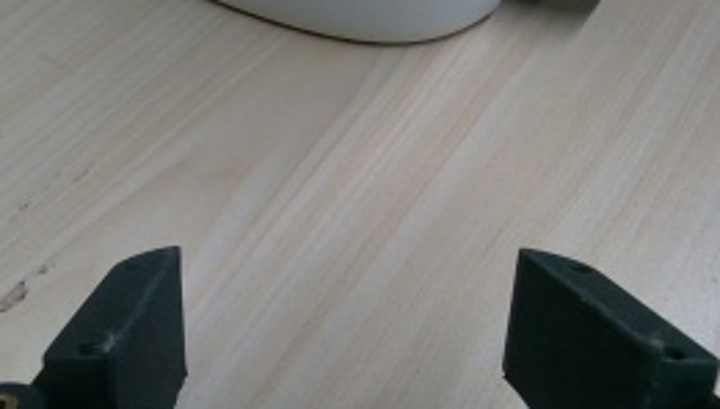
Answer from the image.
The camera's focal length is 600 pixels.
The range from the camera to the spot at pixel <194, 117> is 198 millimetres.
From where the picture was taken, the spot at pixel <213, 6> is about 233 millimetres away.
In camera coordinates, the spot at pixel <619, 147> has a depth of 194 millimetres.
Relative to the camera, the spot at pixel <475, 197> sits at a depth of 181 millimetres.
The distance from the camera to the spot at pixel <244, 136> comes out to 193 millimetres.
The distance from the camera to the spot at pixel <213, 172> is 184 millimetres.
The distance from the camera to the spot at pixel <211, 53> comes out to 217 millimetres.
